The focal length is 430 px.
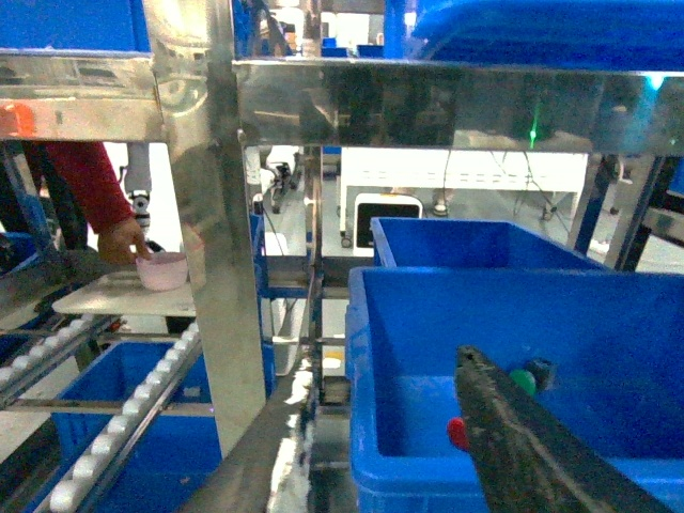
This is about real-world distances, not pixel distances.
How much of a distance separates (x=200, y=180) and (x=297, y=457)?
0.568ft

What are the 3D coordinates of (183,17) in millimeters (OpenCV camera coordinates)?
(-72, -106, 182)

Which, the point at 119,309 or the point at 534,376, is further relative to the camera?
the point at 119,309

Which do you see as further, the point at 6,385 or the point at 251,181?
the point at 6,385

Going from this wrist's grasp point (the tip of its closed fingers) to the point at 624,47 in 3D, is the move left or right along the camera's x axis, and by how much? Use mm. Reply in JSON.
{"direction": "right", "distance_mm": 125}

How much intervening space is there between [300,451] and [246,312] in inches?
7.14

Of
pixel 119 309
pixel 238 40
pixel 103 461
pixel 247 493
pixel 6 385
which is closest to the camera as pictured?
pixel 247 493

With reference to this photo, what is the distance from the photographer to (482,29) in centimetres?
19.7

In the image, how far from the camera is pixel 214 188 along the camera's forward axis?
0.717ft

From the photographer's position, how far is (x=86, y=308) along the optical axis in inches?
33.39

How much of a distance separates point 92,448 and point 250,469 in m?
0.56

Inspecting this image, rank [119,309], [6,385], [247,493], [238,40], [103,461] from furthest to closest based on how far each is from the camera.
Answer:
[119,309]
[6,385]
[103,461]
[238,40]
[247,493]

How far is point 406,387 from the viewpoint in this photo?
0.61 meters

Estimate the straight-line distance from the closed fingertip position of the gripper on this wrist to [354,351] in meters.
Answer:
0.29

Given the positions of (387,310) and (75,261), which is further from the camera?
(75,261)

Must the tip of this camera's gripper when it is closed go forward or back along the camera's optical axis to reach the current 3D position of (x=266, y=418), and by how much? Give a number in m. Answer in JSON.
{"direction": "back", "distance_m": 0.025}

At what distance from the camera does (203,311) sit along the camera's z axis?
9.94 inches

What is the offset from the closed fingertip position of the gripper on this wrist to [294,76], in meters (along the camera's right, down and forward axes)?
(-0.034, -0.108, 0.093)

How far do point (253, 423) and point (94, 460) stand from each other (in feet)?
1.76

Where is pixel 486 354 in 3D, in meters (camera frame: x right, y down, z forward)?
(0.195, 0.127, 0.625)

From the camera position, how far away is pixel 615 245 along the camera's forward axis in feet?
3.13

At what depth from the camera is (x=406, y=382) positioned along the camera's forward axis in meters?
0.62

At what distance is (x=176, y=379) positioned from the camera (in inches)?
26.49

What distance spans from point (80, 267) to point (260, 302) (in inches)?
38.72

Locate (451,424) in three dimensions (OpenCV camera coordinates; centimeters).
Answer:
(11.8, 18.7, 50.9)

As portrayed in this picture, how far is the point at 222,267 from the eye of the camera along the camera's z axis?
24.0 centimetres

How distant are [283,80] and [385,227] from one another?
0.82 meters
